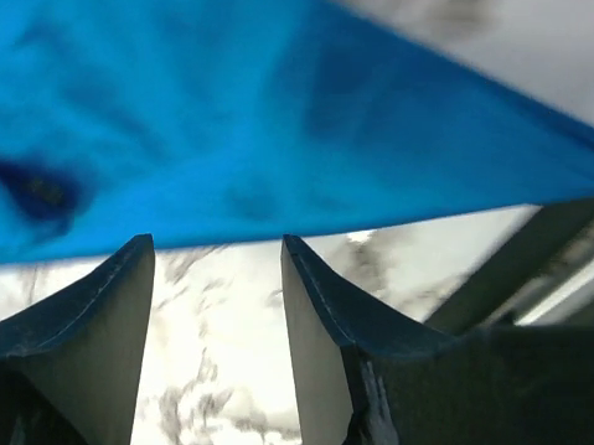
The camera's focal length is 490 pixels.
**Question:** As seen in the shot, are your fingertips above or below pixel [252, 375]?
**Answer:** above

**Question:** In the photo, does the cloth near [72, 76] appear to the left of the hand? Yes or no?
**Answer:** yes

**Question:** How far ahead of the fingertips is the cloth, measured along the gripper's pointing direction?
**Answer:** 8.5 centimetres

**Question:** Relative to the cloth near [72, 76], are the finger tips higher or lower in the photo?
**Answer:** lower

